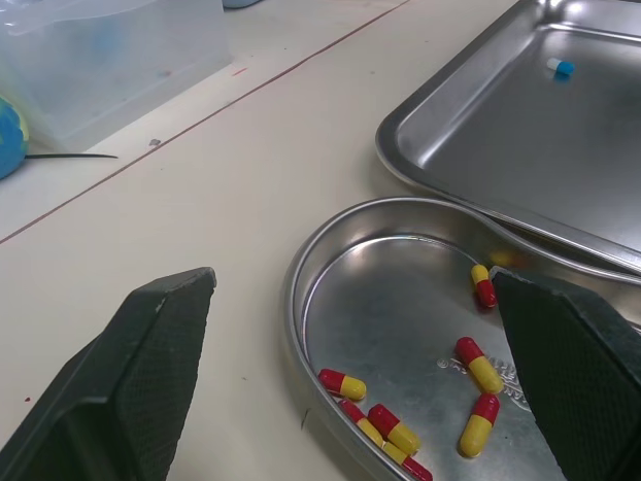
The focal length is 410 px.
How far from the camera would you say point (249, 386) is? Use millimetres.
154 mm
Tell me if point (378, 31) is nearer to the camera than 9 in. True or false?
False
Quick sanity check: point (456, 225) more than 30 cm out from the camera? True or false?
False
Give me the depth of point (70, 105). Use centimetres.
25.4 cm
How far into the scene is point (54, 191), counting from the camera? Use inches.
9.7 in
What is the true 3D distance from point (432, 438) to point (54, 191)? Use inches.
9.8 in
